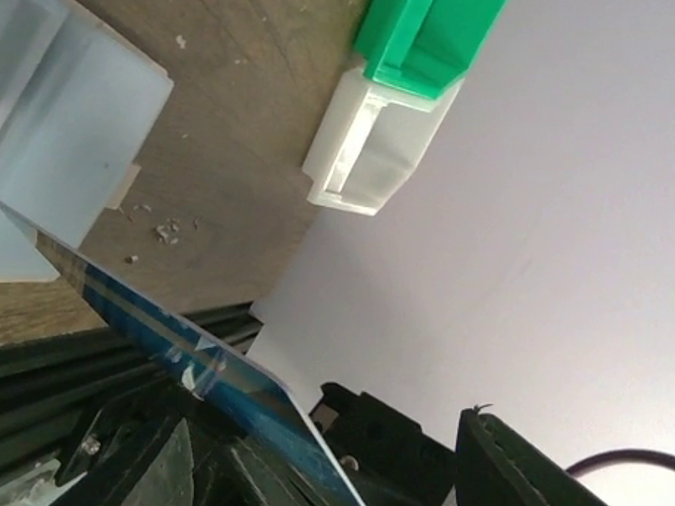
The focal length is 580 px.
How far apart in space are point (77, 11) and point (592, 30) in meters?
0.733

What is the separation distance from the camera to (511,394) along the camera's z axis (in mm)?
744

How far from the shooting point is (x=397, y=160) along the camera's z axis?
24.97 inches

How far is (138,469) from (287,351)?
0.717 m

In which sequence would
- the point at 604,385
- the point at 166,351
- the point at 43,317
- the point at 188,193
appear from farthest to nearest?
1. the point at 604,385
2. the point at 188,193
3. the point at 43,317
4. the point at 166,351

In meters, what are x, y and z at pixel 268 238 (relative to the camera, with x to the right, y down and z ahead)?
(-0.068, -0.014, 0.570)

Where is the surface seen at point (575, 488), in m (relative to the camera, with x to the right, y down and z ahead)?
(0.027, 0.026, 0.066)

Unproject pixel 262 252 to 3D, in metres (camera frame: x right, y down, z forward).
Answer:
(-0.075, -0.001, 0.582)

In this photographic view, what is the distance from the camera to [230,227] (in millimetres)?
446

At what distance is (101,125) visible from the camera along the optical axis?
208 mm

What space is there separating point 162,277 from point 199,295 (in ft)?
0.317

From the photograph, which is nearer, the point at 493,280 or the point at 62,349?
the point at 62,349

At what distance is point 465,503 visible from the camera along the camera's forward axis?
89mm

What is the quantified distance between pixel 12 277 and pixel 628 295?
70.6 centimetres

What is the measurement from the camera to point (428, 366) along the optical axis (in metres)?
0.757

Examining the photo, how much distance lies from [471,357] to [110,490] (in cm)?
72.1

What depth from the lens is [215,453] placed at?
0.440ft

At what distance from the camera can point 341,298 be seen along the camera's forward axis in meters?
0.771

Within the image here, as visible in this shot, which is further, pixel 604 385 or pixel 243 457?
pixel 604 385

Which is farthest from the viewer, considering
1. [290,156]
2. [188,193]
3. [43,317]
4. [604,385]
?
[604,385]

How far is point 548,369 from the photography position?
2.426 feet

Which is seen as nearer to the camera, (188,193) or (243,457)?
(243,457)

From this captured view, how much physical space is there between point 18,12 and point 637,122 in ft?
2.467
